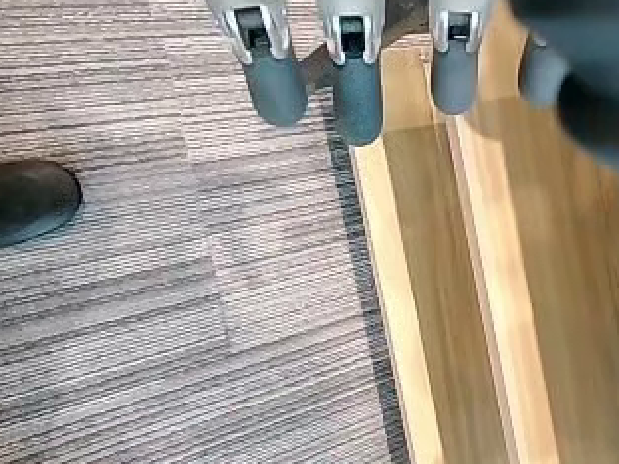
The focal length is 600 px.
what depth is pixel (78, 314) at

~53.7cm.

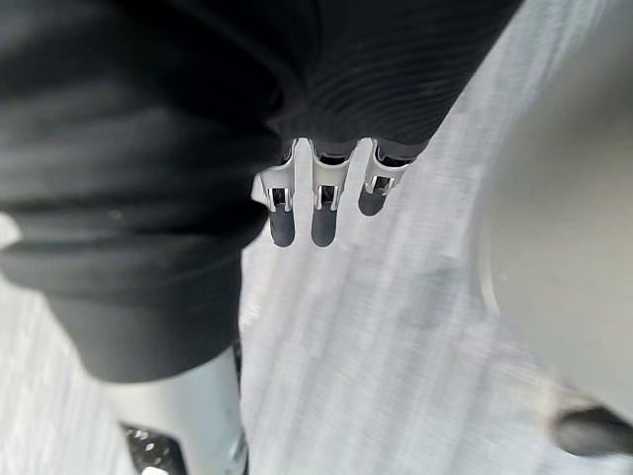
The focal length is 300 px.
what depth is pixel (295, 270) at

~69.0cm.

